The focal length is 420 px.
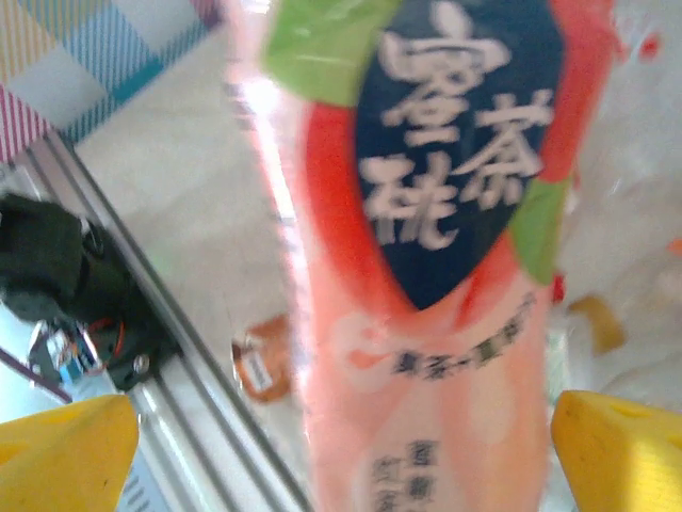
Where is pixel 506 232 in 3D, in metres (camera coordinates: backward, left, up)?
(-0.063, -0.026, 0.004)

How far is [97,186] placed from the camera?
0.517m

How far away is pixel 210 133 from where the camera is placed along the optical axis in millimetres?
501

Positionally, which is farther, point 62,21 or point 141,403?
point 62,21

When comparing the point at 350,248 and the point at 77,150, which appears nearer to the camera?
the point at 350,248

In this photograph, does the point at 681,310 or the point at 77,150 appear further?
the point at 77,150

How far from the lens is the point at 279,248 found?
0.413 metres

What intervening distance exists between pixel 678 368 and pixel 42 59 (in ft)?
2.418

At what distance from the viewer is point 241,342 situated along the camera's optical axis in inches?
12.72

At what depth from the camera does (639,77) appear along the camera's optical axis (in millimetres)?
386

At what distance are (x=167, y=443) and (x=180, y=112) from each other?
0.387 m

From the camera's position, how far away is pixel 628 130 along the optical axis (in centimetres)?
36.8

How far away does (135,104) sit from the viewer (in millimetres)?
560

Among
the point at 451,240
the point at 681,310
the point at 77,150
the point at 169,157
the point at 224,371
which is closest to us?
the point at 451,240

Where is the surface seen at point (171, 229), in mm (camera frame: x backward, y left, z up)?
(-459, 181, 30)

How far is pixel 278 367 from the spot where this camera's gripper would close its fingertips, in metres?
0.221

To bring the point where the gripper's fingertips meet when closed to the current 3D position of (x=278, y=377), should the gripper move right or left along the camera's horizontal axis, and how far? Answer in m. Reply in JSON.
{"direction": "left", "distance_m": 0.043}

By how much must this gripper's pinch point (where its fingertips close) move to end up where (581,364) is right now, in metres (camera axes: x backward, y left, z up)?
(-0.200, -0.172, -0.040)

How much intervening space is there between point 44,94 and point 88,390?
40.7cm

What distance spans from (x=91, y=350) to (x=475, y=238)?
438mm

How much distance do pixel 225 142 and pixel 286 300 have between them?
0.711 ft

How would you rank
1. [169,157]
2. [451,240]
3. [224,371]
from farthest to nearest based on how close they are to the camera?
[169,157] → [224,371] → [451,240]

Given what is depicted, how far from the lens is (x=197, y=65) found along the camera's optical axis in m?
0.557

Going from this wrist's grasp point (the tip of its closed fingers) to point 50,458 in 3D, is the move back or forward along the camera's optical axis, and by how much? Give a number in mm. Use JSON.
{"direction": "back", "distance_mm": 26}

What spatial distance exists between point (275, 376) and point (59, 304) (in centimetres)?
19.6

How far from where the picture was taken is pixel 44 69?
21.17 inches

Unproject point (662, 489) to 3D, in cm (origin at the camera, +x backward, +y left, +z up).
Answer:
(-6.4, -5.0, -3.6)
